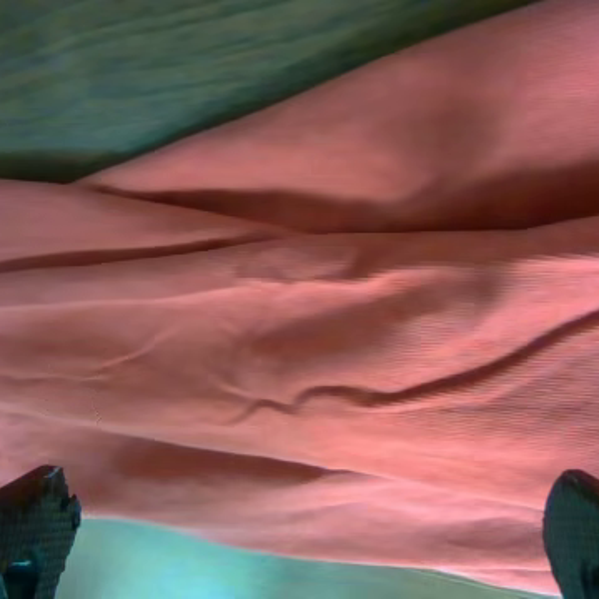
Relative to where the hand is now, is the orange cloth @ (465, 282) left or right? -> right
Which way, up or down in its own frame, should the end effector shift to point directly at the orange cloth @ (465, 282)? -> up
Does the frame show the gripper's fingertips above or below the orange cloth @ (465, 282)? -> below
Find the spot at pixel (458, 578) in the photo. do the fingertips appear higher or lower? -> higher
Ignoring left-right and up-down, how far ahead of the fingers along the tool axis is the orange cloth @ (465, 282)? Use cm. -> 3.6
